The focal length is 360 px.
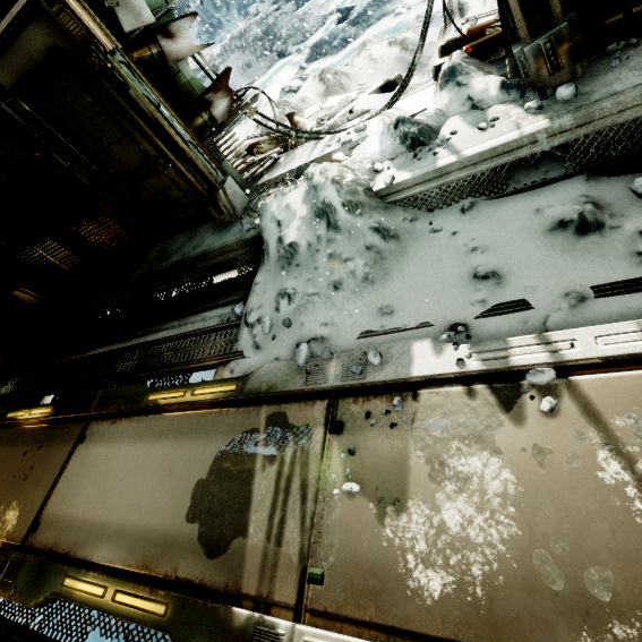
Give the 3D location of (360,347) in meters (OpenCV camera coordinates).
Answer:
(0.35, 0.22, 3.13)

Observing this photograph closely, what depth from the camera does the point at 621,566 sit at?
64.9 inches

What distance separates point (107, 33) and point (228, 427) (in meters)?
4.24

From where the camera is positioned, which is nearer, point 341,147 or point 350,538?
point 350,538

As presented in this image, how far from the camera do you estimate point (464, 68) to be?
3.68 metres

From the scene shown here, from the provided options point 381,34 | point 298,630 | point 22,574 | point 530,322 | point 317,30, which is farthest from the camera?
point 317,30

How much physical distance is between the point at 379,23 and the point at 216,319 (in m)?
11.3

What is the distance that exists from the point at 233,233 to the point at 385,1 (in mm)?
11109

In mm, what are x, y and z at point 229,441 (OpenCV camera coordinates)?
(-823, 1078, 3341)

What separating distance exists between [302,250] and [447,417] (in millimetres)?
2205

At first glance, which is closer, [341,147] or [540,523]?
[540,523]

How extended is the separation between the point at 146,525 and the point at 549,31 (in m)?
5.42

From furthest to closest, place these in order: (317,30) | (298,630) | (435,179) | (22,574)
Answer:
(317,30), (22,574), (435,179), (298,630)

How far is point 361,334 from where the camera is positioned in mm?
3180

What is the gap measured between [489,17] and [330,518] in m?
6.43

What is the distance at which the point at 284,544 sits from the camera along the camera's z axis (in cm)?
254

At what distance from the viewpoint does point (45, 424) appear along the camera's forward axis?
536cm

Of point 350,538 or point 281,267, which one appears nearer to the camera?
point 350,538

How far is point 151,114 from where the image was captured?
411 centimetres

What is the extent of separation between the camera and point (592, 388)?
208 cm

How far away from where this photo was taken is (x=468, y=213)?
317cm

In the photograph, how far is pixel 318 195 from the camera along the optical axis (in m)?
3.77

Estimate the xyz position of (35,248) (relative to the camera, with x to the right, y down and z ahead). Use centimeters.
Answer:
(-528, -135, 687)
